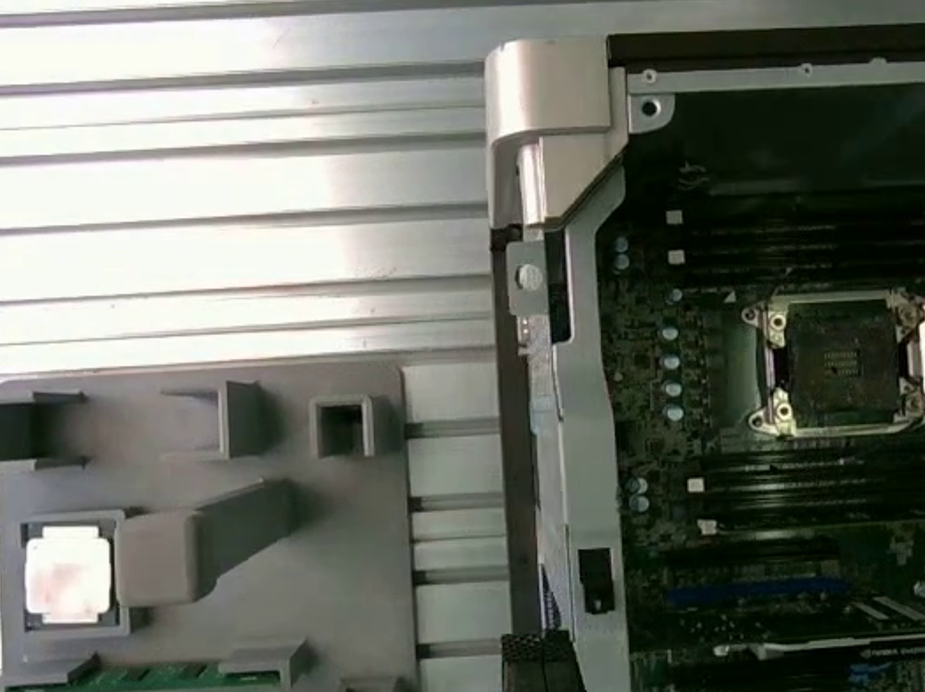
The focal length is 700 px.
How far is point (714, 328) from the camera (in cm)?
35.9
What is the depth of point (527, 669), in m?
0.14
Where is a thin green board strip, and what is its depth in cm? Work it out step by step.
Pixel: (182, 675)
Opposite edges: (9, 687), (276, 672)
Size in pixels = sqrt((276 - 9)^2 + (687 - 672)^2) = 267 px
Actual size ≈ 13.3 cm
Depth = focal length * actual size / size in pixels = 700 * 13.3 / 267 = 34.9 cm
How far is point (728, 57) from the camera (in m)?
0.22
